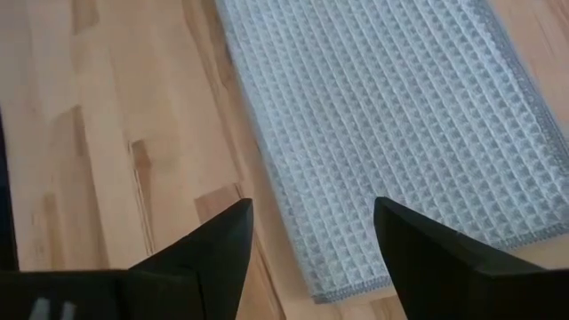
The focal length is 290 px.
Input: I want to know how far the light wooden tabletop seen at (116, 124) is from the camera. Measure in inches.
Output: Maybe 9.6 inches.
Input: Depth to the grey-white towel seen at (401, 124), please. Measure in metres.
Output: 0.187 metres or so.
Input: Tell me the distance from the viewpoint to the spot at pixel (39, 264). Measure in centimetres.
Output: Maybe 24.5 centimetres.
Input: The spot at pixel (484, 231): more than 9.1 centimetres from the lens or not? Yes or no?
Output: yes
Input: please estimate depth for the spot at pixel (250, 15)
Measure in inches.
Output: It's roughly 8.9 inches from the lens.
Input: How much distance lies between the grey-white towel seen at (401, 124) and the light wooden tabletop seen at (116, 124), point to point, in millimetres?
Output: approx 229 millimetres
